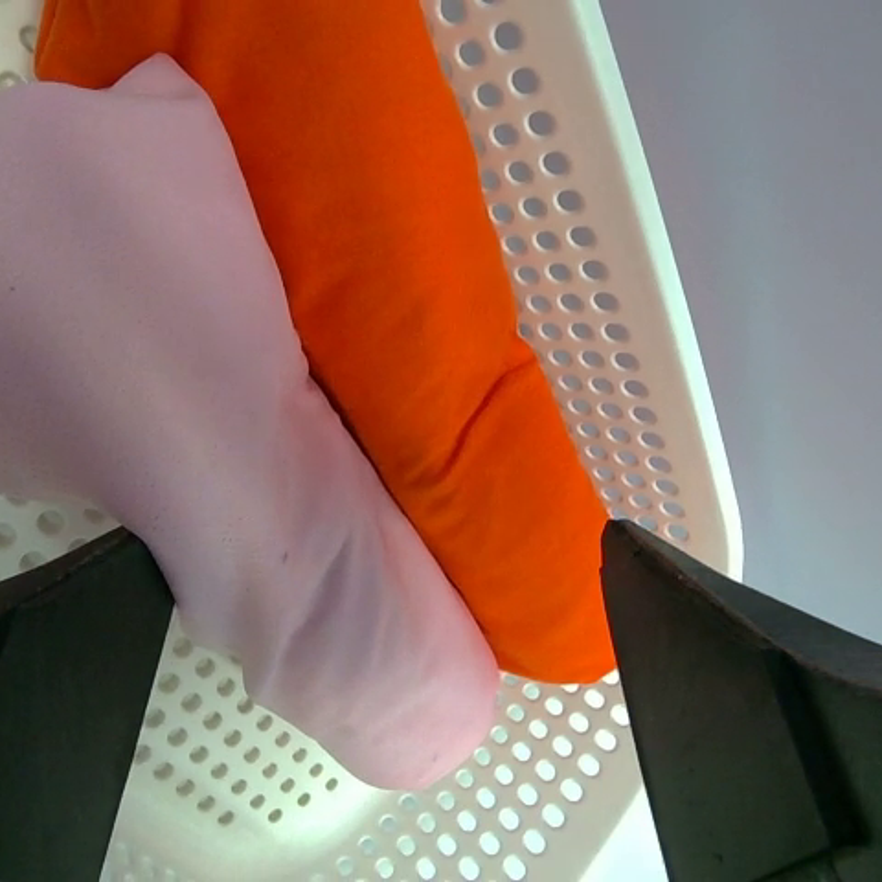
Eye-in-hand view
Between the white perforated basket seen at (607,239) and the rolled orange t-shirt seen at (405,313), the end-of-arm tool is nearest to the rolled orange t-shirt.
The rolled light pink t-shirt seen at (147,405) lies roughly 0.05 m from the fingertips.
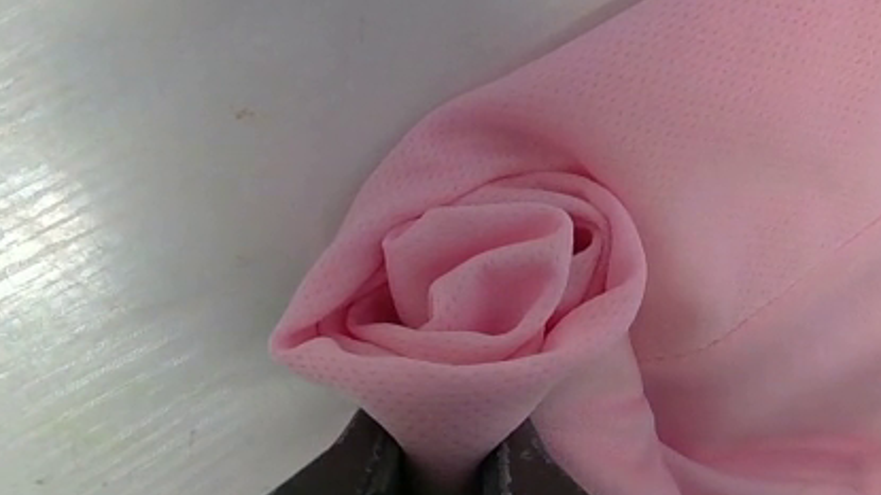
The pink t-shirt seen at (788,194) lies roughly 0.08 m from the fingertips.
